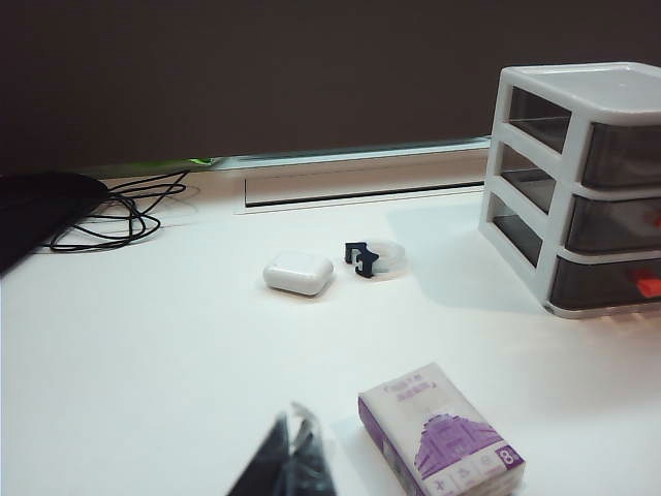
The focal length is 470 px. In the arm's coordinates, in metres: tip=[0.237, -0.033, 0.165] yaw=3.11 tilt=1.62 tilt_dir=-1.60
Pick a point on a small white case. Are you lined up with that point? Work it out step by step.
Small white case: at (294, 271)
Where the gripper would land, going straight down: below the image
Gap right in the image ≈ -0.037 m
Gap up in the image ≈ 0.277 m
Image right, in the arm's axes = (cos(yaw), sin(yaw)) = (cos(3.11), sin(3.11)) = (-1.000, 0.032)
Image up, in the arm's axes = (-sin(yaw), cos(yaw)) = (-0.032, -1.000)
Move = gap right · image right + gap up · image up = -0.037 · (-1.000, 0.032) + 0.277 · (-0.032, -1.000) = (0.028, -0.278) m
New position = tip + move = (0.237, -0.033) + (0.028, -0.278) = (0.265, -0.311) m
Length of the move = √(0.028² + (-0.278)²) = 0.279 m
Lined up (within 0.02 m)? 0.279 ≥ 0.02, so no
